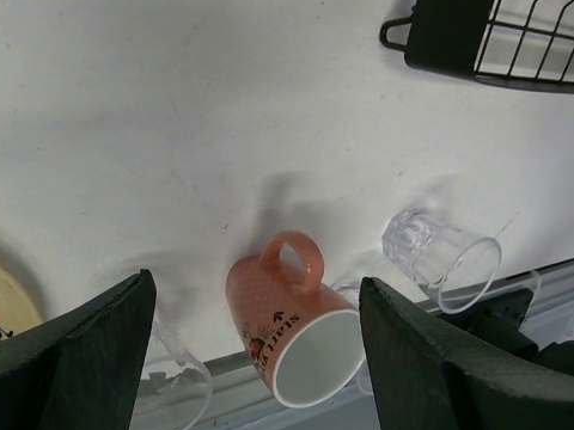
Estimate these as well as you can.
Distance of the dish rack from the lens? (in m) 0.352
Ignore everything else; how wide is the mug seen at <298, 327>? (in m) 0.062
Tell me the distance from the viewpoint to the mug seen at <298, 327>. (in m) 0.246
Need the mug seen at <298, 327>'s length. (in m) 0.099
